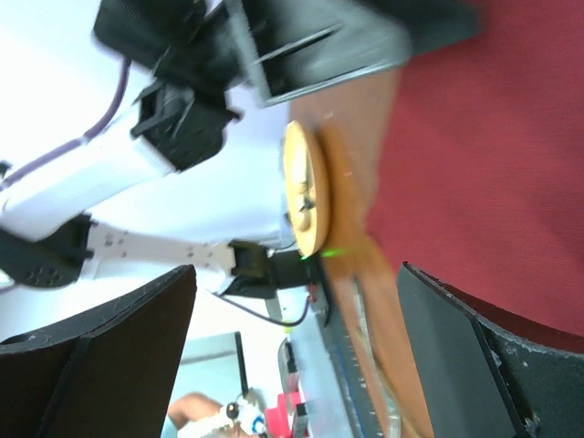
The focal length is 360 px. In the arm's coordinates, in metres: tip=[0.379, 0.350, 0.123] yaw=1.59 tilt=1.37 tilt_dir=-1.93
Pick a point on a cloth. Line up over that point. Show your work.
Cloth: pixel (479, 204)
Going straight down, the gripper lands at: (516, 238)
Offset right in the image ≈ -0.029 m
Offset up in the image ≈ 0.005 m
Image right, in the arm's axes = (cos(yaw), sin(yaw)) = (cos(1.59), sin(1.59)) = (-0.019, 1.000)
Image up, in the arm's axes = (-sin(yaw), cos(yaw)) = (-1.000, -0.019)
Move = offset right * image right + offset up * image up = -0.029 * (-0.019, 1.000) + 0.005 * (-1.000, -0.019) = (-0.004, -0.029) m
Target = tip + move = (0.379, 0.350) + (-0.004, -0.029) = (0.375, 0.321) m
Length of the move = sqrt((-0.004)^2 + (-0.029)^2) = 0.029 m
Already lined up (within 0.02 m)? 0.029 >= 0.02, so no
